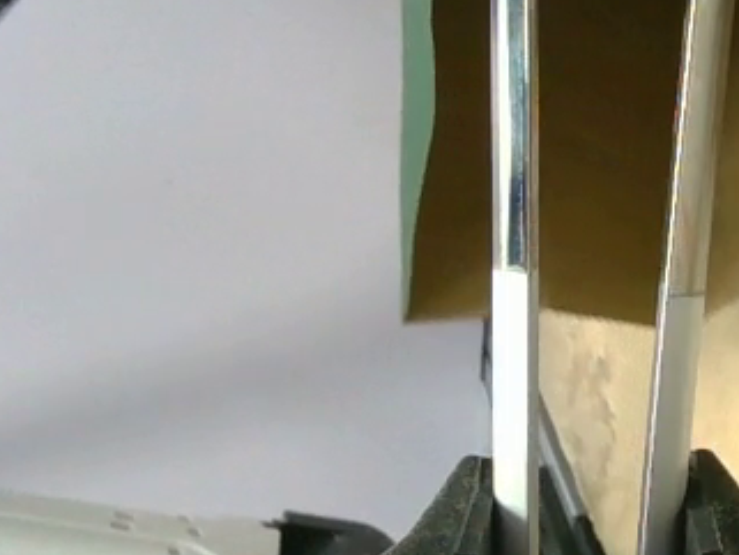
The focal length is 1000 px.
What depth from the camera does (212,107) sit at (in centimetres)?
66.2

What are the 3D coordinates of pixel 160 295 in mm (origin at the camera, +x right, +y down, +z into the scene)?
(-134, 14, 710)

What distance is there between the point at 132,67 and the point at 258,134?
80 millimetres

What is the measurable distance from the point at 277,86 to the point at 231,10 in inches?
1.99

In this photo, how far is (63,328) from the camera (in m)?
0.713

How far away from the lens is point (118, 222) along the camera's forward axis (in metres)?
0.687

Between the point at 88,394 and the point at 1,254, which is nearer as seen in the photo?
the point at 1,254

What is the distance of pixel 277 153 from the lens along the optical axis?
67.6 cm

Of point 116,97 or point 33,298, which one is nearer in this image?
point 116,97

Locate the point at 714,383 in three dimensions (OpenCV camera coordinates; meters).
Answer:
(0.111, 0.034, 0.309)

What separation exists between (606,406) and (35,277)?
40.9 centimetres

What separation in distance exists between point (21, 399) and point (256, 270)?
180 millimetres

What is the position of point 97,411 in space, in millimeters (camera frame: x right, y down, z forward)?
(-182, 94, 741)

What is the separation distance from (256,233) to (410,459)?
0.217m

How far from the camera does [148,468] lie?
0.763 m

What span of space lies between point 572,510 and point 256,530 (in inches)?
6.04

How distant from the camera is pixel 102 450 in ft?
2.473

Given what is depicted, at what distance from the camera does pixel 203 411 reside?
0.749m

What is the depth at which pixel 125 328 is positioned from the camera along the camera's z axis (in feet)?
2.353

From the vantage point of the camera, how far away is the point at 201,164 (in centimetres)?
67.5
